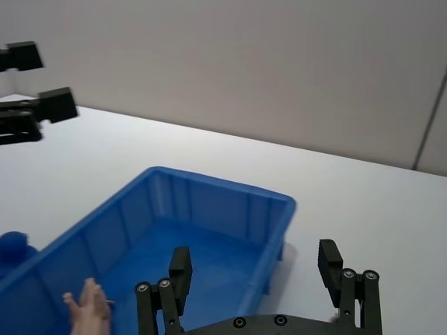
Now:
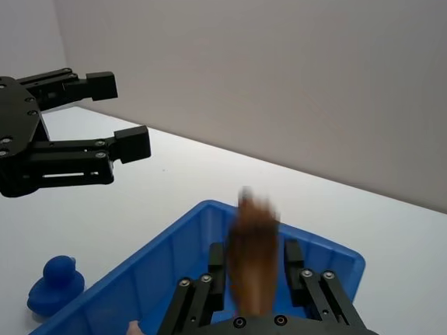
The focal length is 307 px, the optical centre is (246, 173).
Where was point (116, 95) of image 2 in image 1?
[41, 65]
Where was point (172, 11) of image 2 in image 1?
out of view
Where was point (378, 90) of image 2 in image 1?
[308, 54]
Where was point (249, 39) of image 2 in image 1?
[184, 10]
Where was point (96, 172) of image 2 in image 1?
[26, 132]
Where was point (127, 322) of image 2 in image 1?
[82, 279]
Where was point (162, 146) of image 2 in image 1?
[110, 125]
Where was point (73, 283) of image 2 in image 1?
[27, 256]
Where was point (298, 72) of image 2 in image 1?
[235, 41]
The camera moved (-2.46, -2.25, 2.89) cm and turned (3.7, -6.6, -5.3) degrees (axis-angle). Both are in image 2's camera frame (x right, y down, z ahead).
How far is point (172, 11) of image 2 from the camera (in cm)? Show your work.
Match in image 1: out of view, so can't triangulate
Depth by eye ≈ 54.4 cm
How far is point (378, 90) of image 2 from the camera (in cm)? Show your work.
Match in image 1: (308, 54)
Lens distortion: small
With the camera's turn undone = (308, 54) rotated by (-3.7, 6.6, 5.3) degrees = (354, 81)
Parallax in x = 354 - 378 = -24 px
Pixels from centre = 354 - 246 = 108 px
Depth = (focal length × move right - pixels from centre × move ahead) / parallax = (307 × (-2.46) - 108 × 2.89) / (-24) = (-755.22 - 312.12) / (-24) = -1067.34 / (-24) = 44.5 cm
